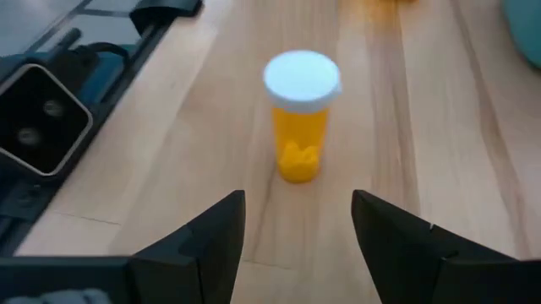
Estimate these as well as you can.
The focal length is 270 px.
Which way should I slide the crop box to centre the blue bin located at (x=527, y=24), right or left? Right.
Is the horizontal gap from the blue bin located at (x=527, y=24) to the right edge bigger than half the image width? No.
